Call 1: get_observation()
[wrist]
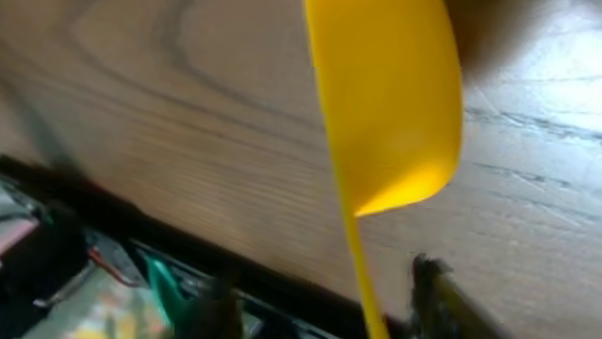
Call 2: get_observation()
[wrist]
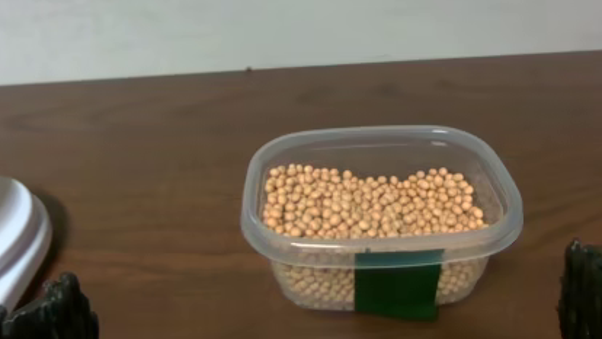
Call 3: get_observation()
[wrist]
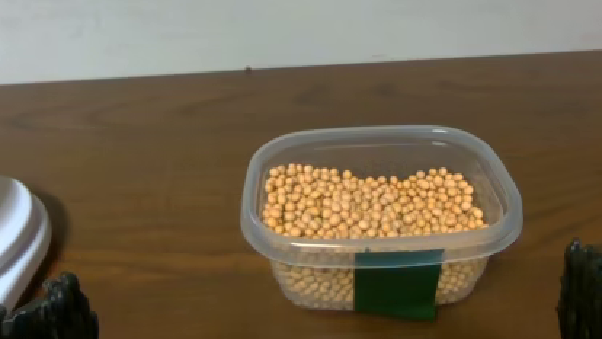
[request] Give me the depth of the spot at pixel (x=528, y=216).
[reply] 35.8 cm
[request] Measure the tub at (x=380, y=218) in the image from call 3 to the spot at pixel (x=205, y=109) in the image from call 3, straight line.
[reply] 30.5 cm
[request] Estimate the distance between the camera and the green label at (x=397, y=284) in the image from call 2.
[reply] 26.6 cm
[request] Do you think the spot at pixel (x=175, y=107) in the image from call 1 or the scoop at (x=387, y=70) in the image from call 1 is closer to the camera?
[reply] the scoop at (x=387, y=70) in the image from call 1
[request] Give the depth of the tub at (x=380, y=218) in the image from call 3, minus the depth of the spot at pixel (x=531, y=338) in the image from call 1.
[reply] 8.9 cm
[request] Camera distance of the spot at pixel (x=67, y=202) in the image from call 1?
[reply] 45.1 cm
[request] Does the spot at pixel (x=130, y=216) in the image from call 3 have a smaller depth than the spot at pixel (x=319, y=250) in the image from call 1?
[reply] no
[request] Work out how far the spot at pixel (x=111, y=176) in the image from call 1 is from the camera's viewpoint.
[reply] 37.9 cm
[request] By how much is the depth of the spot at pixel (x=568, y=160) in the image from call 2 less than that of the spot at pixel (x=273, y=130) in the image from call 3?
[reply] 7.3 cm
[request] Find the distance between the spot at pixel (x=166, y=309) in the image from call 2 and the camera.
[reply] 30.9 cm
